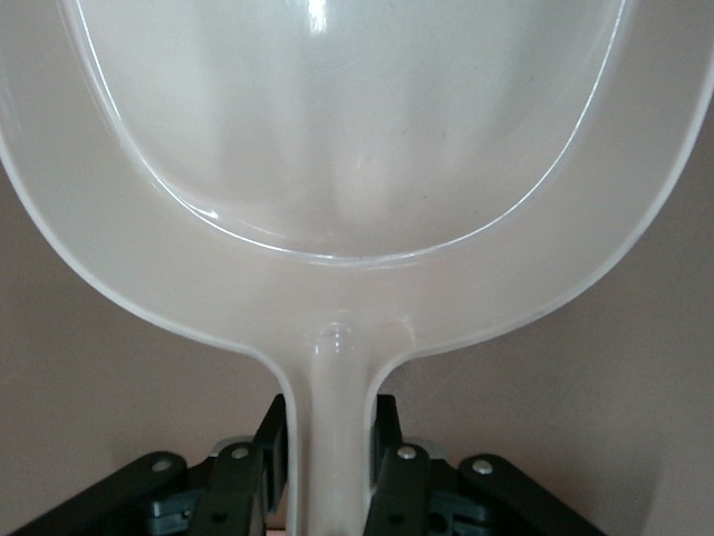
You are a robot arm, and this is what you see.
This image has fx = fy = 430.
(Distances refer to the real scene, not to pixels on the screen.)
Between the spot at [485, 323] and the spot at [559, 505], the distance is 5.6 centimeters.
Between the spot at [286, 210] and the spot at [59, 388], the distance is 18.5 centimeters.
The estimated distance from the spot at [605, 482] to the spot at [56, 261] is 33.1 centimeters.
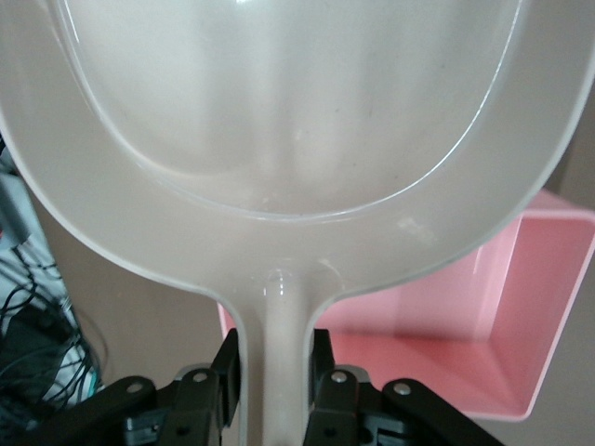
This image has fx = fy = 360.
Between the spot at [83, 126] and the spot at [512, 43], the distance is 18.9 centimeters.
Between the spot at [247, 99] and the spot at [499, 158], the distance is 11.5 centimeters.
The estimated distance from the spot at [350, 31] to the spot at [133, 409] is 16.5 centimeters.
